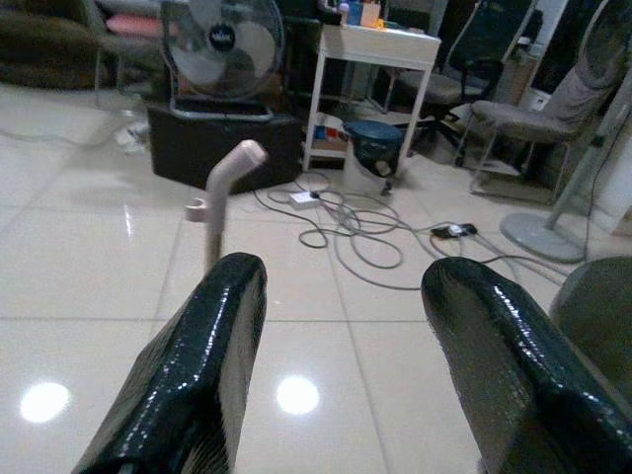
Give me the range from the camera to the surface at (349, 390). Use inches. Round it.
The camera is 37 in from the surface at (349, 390).

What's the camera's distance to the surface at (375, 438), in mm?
The camera is 858 mm from the surface at (375, 438).

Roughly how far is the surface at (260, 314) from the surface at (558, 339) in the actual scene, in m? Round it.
About 0.06 m apart.

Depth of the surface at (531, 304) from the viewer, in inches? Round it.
3 in or so.

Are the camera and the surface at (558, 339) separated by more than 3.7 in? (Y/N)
N

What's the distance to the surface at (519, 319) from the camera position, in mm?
It's roughly 67 mm from the lens.

